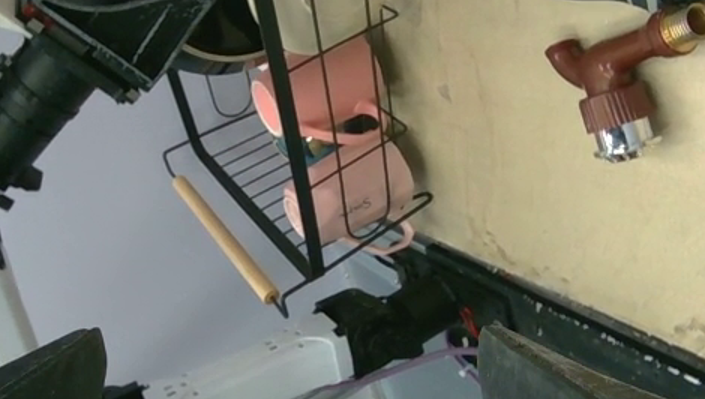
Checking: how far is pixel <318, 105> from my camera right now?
roughly 53.9 centimeters
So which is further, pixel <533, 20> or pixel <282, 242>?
pixel <282, 242>
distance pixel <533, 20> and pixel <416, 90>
roughly 17.8 centimeters
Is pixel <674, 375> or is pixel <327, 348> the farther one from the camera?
pixel <327, 348>
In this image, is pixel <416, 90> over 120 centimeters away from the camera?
no
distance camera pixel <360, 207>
roughly 61.8 centimeters
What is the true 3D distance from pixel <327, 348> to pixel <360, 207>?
roughly 14.3 centimeters
